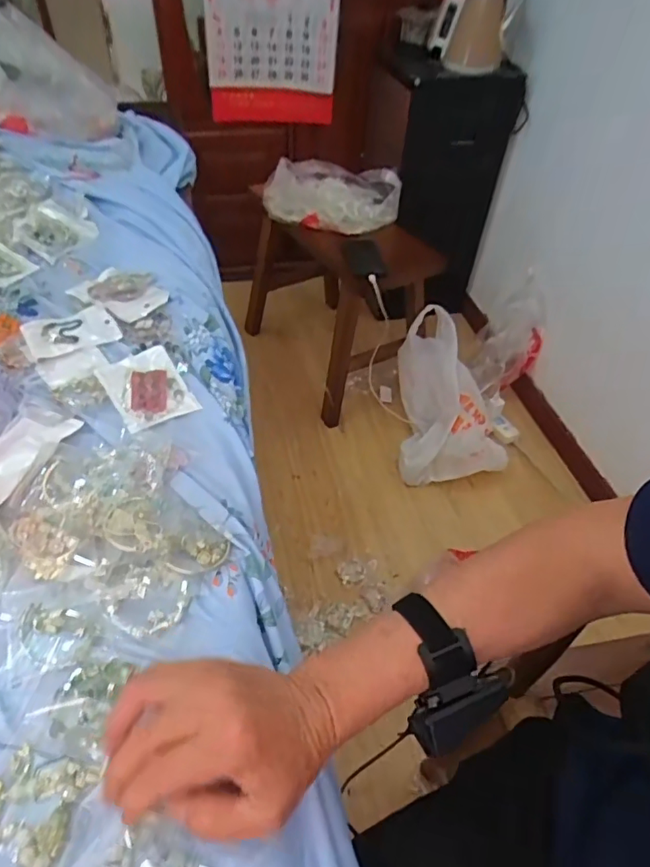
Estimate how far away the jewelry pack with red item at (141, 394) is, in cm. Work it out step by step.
Opposite edges: (128, 356), (167, 421)
Physical span across the view ≈ 7.9 cm
Apparent span = √((167 - 128)² + (421 - 356)²) = 76 px
Focal length ≈ 530 px
Distance from the camera = focal length × physical span / apparent span = 530 × 7.9 / 76 = 55.1 cm
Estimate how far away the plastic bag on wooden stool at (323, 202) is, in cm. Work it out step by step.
Opposite edges: (262, 190), (399, 207)
Physical span across the view ≈ 34.7 cm
Apparent span = √((399 - 262)² + (207 - 190)²) = 138 px
Distance from the camera = focal length × physical span / apparent span = 530 × 34.7 / 138 = 133.3 cm
